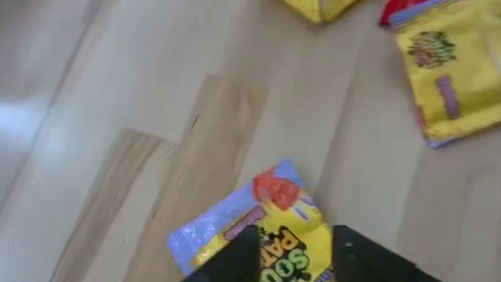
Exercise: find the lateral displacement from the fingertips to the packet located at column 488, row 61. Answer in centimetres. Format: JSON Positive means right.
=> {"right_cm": 10.2}
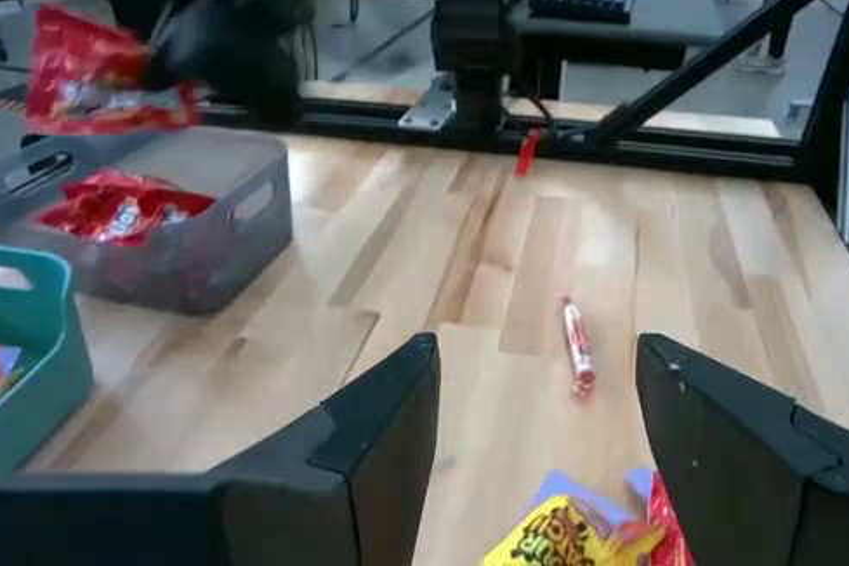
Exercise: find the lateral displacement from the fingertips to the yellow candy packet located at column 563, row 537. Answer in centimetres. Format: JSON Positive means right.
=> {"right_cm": 2.2}
